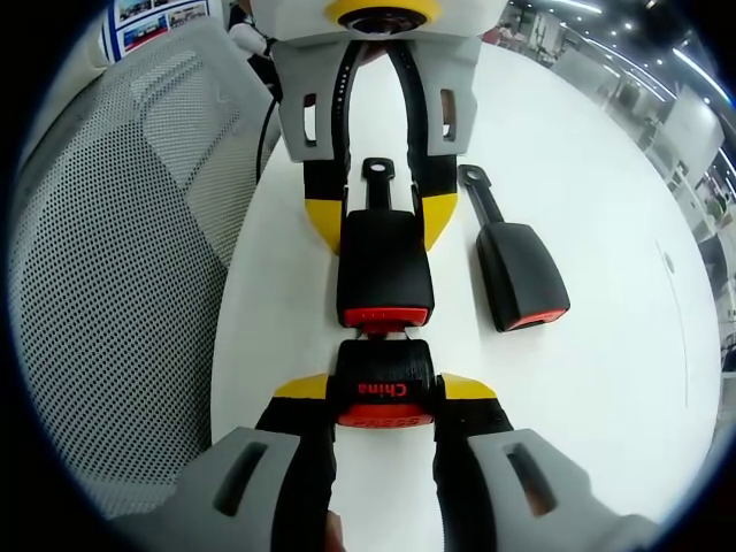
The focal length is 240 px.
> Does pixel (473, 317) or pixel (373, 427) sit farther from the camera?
pixel (473, 317)
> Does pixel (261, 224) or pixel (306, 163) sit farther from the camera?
pixel (261, 224)
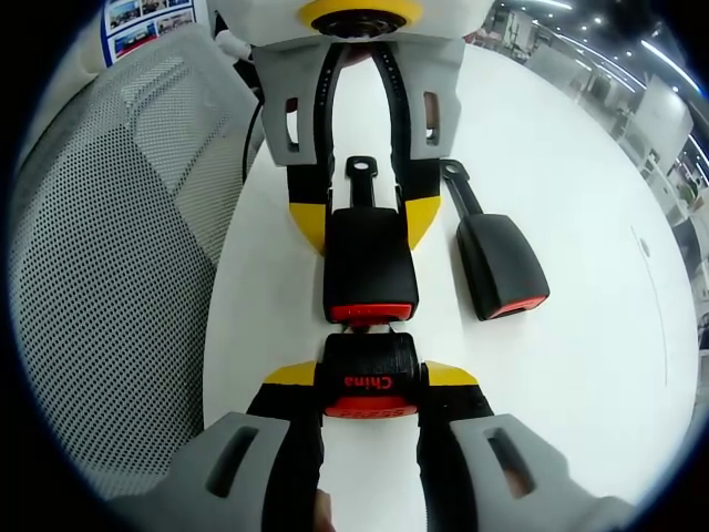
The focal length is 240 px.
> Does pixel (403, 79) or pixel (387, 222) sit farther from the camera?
pixel (387, 222)
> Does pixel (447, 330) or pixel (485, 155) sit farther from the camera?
pixel (485, 155)
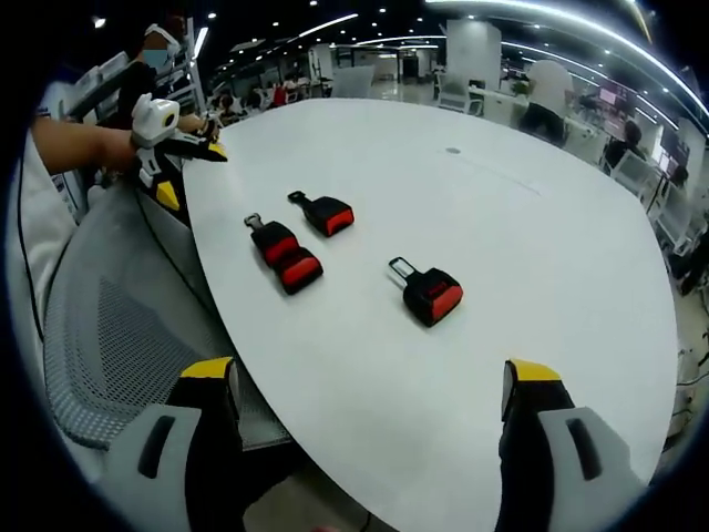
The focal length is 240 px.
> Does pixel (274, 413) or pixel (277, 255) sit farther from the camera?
pixel (277, 255)
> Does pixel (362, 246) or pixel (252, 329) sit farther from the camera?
pixel (362, 246)
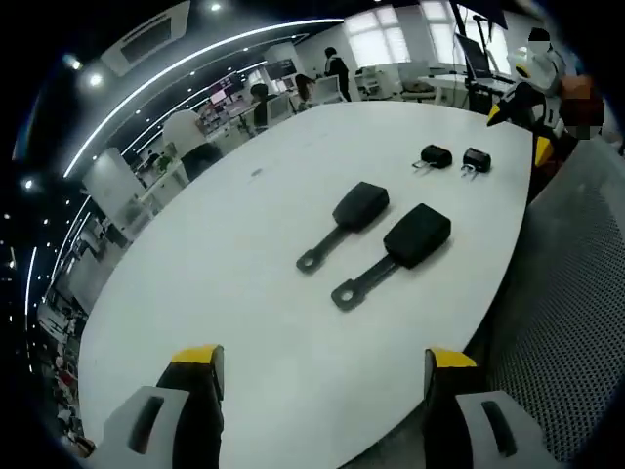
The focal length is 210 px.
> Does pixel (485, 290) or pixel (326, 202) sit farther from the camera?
pixel (326, 202)
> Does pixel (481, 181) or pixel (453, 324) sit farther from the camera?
pixel (481, 181)
